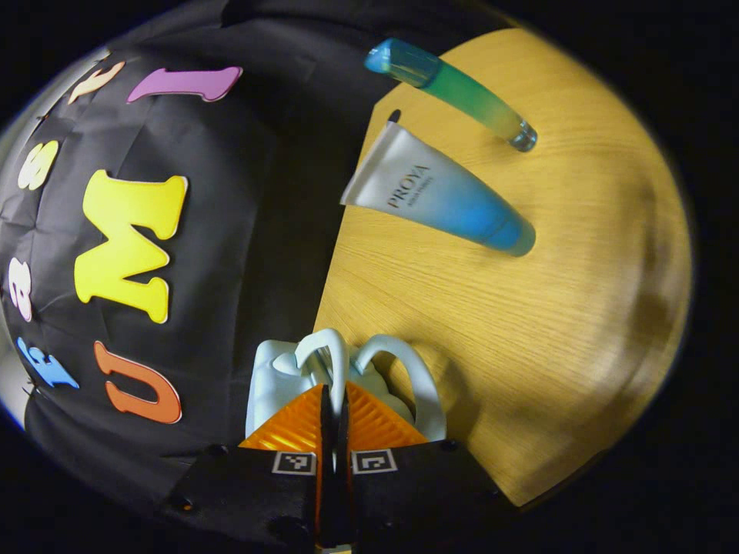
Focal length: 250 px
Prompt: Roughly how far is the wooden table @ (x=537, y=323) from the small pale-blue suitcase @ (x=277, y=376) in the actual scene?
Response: Approximately 19.6 centimetres.

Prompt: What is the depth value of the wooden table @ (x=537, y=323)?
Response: Approximately 13.1 centimetres.

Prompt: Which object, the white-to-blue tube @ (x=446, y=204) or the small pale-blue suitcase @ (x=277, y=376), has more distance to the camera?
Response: The small pale-blue suitcase.

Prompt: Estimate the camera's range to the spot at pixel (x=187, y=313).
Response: Approximately 38.7 centimetres.

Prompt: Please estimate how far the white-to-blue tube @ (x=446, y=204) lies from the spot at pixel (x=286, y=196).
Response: Approximately 39.9 centimetres.

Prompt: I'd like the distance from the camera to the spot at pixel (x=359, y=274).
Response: Approximately 37.5 centimetres.

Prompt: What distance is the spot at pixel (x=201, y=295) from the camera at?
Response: Approximately 39.3 centimetres.

